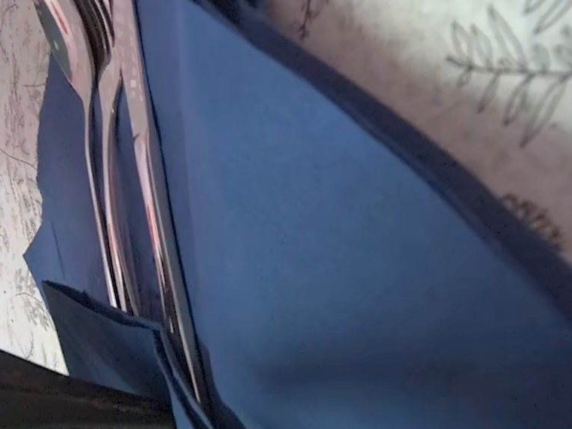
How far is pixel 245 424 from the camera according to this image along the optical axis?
0.115 m

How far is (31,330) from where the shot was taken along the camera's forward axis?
0.325 m

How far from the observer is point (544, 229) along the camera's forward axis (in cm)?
6.9

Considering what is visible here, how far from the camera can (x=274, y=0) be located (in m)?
0.104

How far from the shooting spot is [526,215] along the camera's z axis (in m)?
0.071

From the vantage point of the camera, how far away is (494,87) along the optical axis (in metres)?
0.072

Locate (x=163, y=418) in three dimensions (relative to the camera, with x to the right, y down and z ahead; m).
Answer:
(-0.036, 0.056, 0.144)

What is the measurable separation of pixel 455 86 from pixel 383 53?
0.014m

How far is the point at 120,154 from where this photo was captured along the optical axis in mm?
164

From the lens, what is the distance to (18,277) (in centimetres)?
33.0

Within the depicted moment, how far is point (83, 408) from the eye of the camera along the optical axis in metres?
0.133

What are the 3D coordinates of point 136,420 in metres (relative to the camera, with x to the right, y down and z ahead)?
(-0.043, 0.055, 0.139)

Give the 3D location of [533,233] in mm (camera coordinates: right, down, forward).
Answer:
(33, 3, 70)
